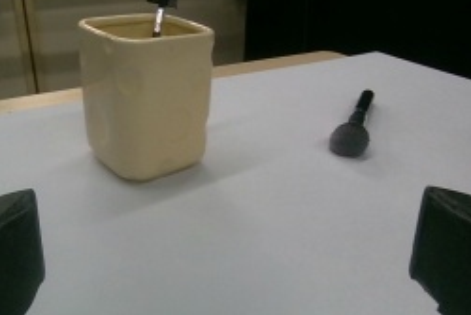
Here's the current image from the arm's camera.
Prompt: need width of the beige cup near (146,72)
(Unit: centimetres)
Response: My estimate is 9.5 centimetres.

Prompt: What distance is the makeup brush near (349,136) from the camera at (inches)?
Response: Roughly 14.3 inches from the viewpoint.

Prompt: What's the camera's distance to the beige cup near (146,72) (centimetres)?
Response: Looks like 26.7 centimetres.

